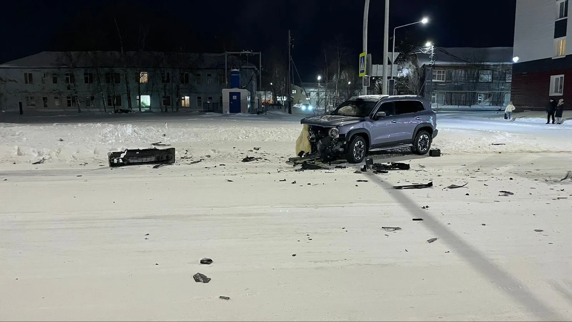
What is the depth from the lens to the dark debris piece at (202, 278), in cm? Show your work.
Opposite edges: (192, 276), (211, 279)
True size across the view ≈ 20.0 cm
Size in pixels = √((211 − 192)² + (279 − 276)²) = 19 px
Focal length ≈ 400 px
Depth = focal length × true size / size in pixels = 400 × 20.0 / 19 = 421.1 cm
